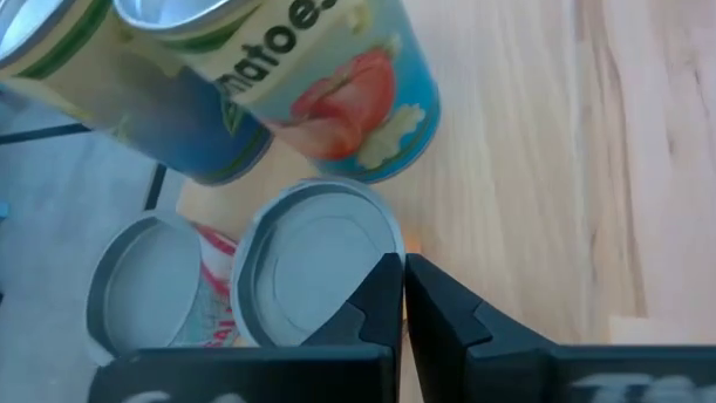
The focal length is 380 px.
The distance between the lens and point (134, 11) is 9.6 centimeters.
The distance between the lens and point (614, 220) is 24.8 centimeters.
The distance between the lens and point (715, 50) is 25.6 centimeters.
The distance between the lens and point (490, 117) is 30.7 centimeters.
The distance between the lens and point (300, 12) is 8.7 centimeters.
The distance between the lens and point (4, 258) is 205.1 centimeters.
